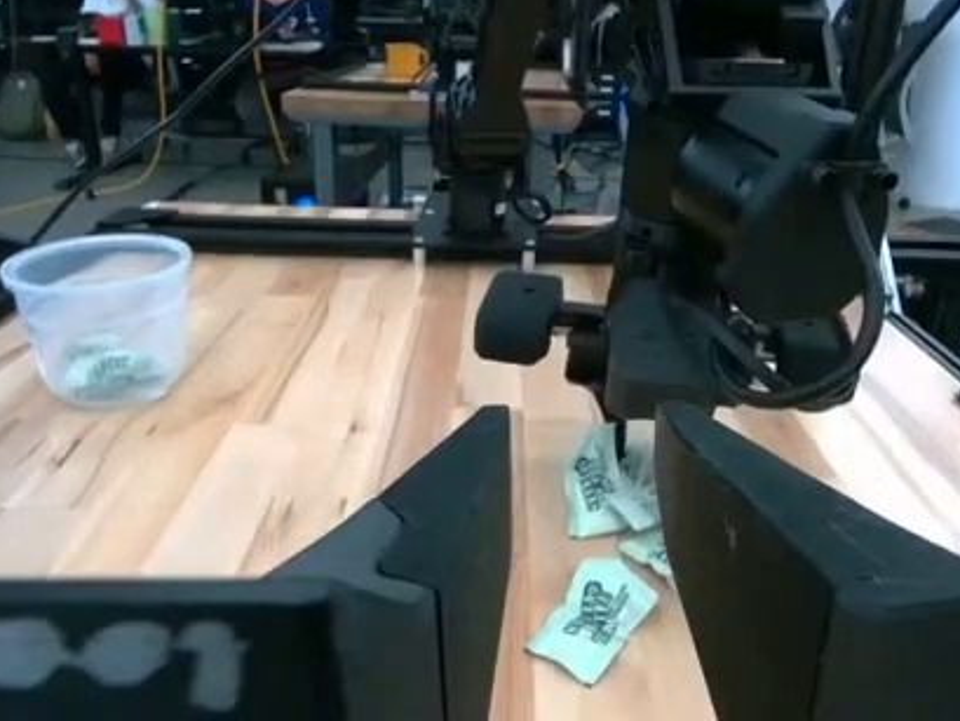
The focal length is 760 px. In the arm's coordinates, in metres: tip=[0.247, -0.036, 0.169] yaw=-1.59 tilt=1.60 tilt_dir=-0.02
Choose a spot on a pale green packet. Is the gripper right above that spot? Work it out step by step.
Pale green packet: pixel (587, 630)
Where the gripper would land: below the picture
Offset right in the picture ≈ 0.026 m
Offset up in the picture ≈ 0.158 m
Picture right, in the arm's axes = (cos(yaw), sin(yaw)) = (cos(-1.59), sin(-1.59)) = (-0.019, -1.000)
Picture up, in the arm's axes = (-sin(yaw), cos(yaw)) = (1.000, -0.019)
Move = offset right × picture right + offset up × picture up = 0.026 × (-0.019, -1.000) + 0.158 × (1.000, -0.019) = (0.158, -0.029) m
New position = tip + move = (0.247, -0.036) + (0.158, -0.029) = (0.405, -0.065) m
Length of the move = √(0.158² + (-0.029)²) = 0.161 m
Lined up (within 0.02 m)? 0.161 ≥ 0.02, so no
